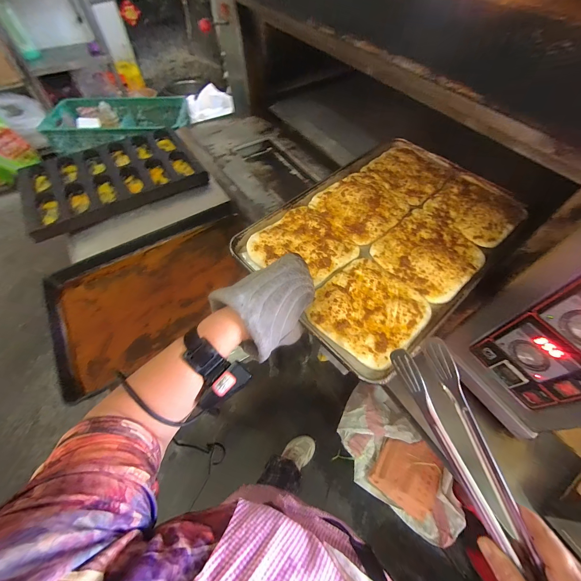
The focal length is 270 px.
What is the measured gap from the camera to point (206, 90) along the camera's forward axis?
1.54 meters

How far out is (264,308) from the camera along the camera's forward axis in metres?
0.37

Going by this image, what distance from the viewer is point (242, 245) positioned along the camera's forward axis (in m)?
0.59

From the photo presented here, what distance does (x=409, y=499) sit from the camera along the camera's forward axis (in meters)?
0.88

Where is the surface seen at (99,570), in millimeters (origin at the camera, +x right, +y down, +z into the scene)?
(-118, 172, 167)

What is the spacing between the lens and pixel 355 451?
40.65 inches

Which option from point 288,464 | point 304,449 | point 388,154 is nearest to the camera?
point 388,154

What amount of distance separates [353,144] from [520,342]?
2.156 feet

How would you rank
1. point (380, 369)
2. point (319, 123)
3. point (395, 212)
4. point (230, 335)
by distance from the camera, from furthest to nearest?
point (319, 123) > point (395, 212) > point (380, 369) > point (230, 335)

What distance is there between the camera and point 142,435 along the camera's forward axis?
0.30 meters

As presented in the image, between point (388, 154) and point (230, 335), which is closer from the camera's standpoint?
point (230, 335)

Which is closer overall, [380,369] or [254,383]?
[380,369]

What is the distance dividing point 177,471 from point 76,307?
0.84 meters

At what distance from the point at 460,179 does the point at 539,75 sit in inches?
16.43

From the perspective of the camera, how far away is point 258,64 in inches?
33.74

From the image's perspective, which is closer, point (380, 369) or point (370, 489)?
point (380, 369)

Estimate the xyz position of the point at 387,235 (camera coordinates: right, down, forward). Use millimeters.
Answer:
(213, -121, 592)

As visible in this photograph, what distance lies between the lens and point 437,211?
627 mm

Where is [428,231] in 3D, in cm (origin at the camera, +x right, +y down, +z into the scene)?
(30.2, -13.0, 59.0)

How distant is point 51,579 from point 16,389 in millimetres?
1614

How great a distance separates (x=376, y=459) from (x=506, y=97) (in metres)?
1.11

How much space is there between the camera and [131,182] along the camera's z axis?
1045mm

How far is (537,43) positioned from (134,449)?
23.51 inches
